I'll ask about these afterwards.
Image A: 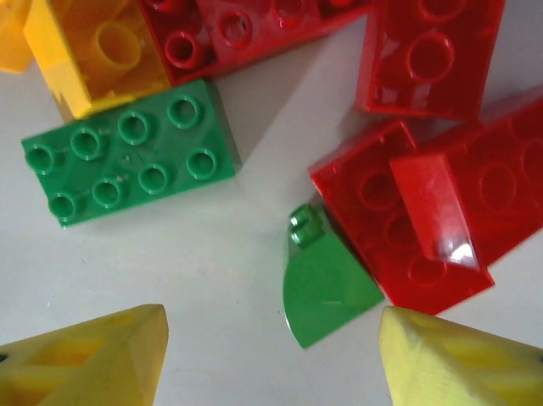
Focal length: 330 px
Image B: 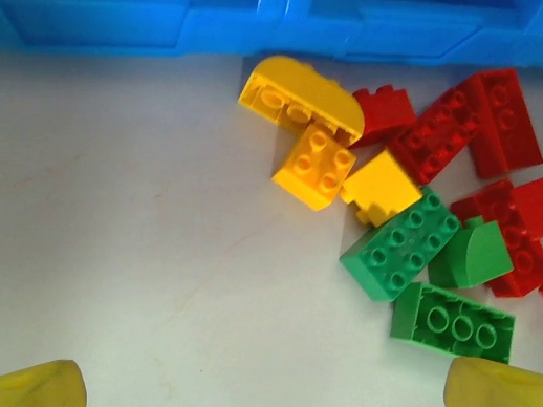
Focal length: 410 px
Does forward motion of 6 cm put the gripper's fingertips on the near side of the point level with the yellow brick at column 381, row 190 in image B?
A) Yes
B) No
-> A
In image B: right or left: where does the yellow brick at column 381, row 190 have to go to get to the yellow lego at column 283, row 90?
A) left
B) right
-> A
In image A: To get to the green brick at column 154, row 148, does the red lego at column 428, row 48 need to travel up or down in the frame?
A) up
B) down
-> B
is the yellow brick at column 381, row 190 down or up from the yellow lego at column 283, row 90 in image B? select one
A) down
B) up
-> A
